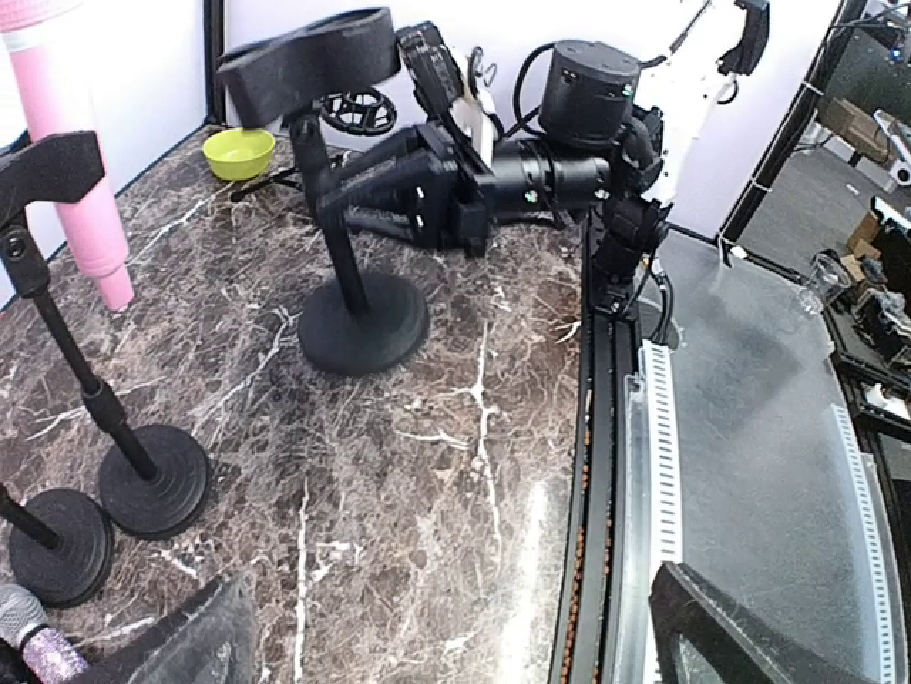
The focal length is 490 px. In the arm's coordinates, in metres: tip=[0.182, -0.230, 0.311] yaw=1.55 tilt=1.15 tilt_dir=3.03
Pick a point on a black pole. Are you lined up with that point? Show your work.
Black pole: at (43, 530)
Going straight down, the gripper lands at: (378, 672)
Gap right in the image ≈ -0.281 m
Gap up in the image ≈ 0.053 m
Image right, in the arm's axes = (cos(yaw), sin(yaw)) = (cos(1.55), sin(1.55)) = (0.021, 1.000)
Image up, in the arm's axes = (-sin(yaw), cos(yaw)) = (-1.000, 0.021)
Move = gap right * image right + gap up * image up = -0.281 * (0.021, 1.000) + 0.053 * (-1.000, 0.021) = (-0.059, -0.280) m
New position = tip + move = (0.182, -0.230) + (-0.059, -0.280) = (0.123, -0.510) m
Length of the move = sqrt((-0.059)^2 + (-0.280)^2) = 0.286 m
Lined up (within 0.02 m)? 0.286 >= 0.02, so no
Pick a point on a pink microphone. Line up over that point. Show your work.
Pink microphone: at (96, 221)
Going straight down, the gripper lands at: (378, 672)
Gap right in the image ≈ -0.174 m
Gap up in the image ≈ 0.155 m
Image right, in the arm's axes = (cos(yaw), sin(yaw)) = (cos(1.55), sin(1.55)) = (0.021, 1.000)
Image up, in the arm's axes = (-sin(yaw), cos(yaw)) = (-1.000, 0.021)
Move = gap right * image right + gap up * image up = -0.174 * (0.021, 1.000) + 0.155 * (-1.000, 0.021) = (-0.159, -0.171) m
New position = tip + move = (0.182, -0.230) + (-0.159, -0.171) = (0.023, -0.401) m
Length of the move = sqrt((-0.159)^2 + (-0.171)^2) = 0.233 m
Lined up to begin with (within 0.02 m)? 0.233 >= 0.02, so no
